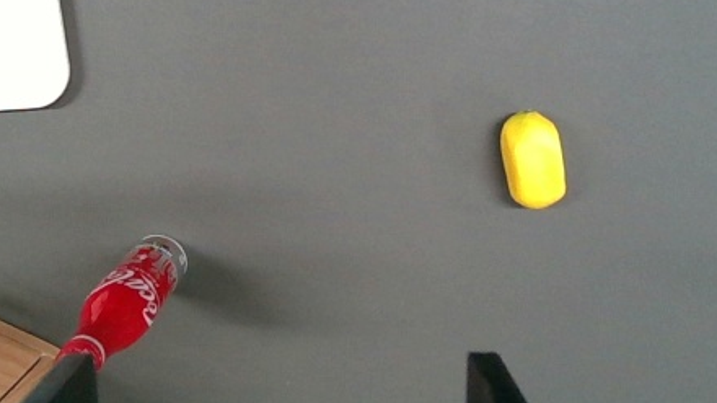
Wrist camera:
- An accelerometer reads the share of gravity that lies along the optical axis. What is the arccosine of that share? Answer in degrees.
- 17°
